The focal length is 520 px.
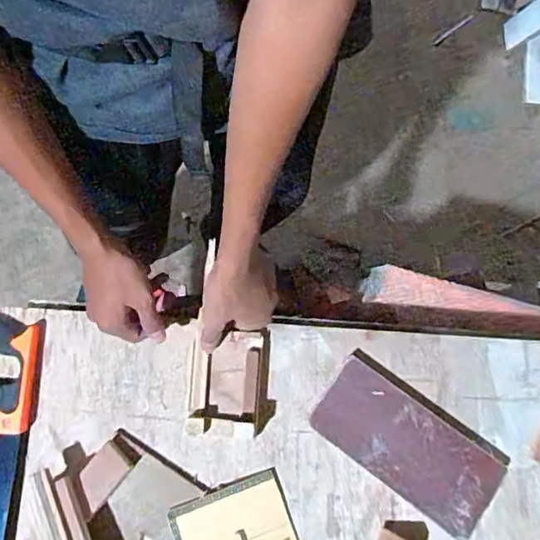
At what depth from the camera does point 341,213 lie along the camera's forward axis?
1.458m

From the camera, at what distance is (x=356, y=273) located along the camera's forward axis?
1410 mm

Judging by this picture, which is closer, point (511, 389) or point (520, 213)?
point (511, 389)

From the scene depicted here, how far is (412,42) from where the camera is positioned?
1.564m

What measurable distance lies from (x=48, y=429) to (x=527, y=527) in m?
0.531

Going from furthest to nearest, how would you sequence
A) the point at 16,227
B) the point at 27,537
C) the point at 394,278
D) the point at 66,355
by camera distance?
the point at 16,227
the point at 394,278
the point at 66,355
the point at 27,537

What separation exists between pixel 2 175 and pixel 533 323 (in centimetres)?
129.4

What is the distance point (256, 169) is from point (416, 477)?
15.02 inches

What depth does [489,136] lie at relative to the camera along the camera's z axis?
151.3 cm

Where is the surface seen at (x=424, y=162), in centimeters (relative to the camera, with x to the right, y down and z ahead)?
(44.1, -31.8, 152.6)

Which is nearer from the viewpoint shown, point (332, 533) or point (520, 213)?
point (332, 533)

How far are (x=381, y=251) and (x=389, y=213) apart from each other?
116 mm

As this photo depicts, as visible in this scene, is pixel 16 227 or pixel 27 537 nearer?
pixel 27 537

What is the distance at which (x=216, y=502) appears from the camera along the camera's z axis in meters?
0.588

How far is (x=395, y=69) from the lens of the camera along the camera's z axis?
1554 millimetres

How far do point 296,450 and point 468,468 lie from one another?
0.591 ft

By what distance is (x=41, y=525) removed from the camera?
0.540m

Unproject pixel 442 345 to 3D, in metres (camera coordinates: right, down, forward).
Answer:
(0.193, 0.082, 0.625)

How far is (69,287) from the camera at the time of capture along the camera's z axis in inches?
51.08

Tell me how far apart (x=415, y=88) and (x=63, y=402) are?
4.455 ft

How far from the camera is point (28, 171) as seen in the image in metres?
0.440

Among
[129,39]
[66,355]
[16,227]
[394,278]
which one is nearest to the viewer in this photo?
[129,39]

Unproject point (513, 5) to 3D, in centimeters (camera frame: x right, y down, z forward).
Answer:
(70.4, -77.9, 152.2)
